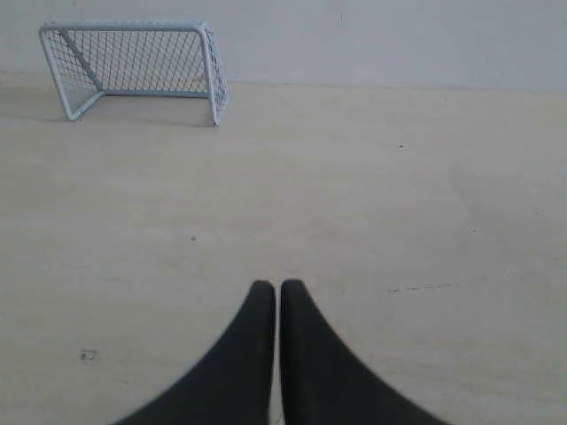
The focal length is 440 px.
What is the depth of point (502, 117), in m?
0.574
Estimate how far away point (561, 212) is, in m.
0.414
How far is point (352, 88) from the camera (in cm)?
65.5
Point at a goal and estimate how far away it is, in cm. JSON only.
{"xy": [134, 70], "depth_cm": 66.9}
